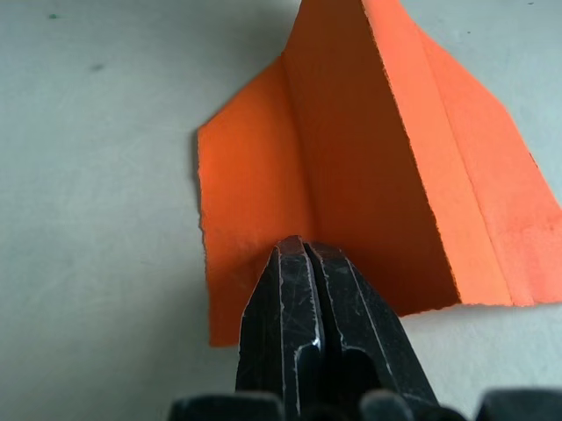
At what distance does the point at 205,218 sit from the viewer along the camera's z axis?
0.110 metres

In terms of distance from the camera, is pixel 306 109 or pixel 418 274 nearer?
pixel 418 274

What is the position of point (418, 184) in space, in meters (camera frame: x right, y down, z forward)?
(0.032, -0.006, 0.081)

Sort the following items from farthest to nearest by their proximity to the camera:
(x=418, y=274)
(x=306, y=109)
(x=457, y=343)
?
(x=306, y=109) > (x=457, y=343) > (x=418, y=274)

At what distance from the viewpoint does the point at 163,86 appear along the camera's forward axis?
0.426ft

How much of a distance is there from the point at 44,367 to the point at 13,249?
36mm

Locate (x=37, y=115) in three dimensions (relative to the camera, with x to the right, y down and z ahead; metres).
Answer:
(-0.086, -0.033, 0.119)

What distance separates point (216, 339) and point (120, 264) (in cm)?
3.6

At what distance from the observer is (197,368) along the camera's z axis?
0.091 metres

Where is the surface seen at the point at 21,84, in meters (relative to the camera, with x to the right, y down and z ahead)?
(-0.094, -0.045, 0.123)

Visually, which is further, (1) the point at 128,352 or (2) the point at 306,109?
(2) the point at 306,109

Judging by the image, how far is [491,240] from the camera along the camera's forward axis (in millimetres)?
107

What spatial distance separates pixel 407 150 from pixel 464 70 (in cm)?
8.9

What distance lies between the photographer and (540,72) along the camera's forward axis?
5.86 inches

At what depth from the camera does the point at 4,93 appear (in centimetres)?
12.1

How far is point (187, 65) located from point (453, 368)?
13.9 cm

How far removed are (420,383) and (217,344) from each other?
5.7 centimetres

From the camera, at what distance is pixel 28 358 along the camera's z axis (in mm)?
87

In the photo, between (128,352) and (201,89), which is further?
(201,89)

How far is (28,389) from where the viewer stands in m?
0.084

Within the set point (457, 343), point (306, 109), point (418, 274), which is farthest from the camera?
point (306, 109)

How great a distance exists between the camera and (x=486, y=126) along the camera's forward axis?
0.134 m

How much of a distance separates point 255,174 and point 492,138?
0.093 metres
